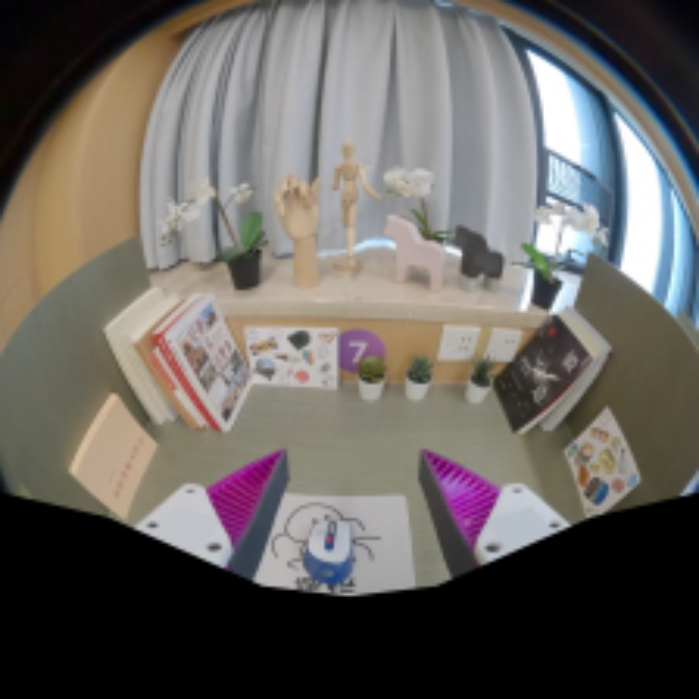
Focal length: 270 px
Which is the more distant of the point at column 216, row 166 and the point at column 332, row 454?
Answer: point at column 216, row 166
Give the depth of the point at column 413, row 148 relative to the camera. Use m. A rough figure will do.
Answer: 0.65
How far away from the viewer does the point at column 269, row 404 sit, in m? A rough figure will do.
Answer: 0.59
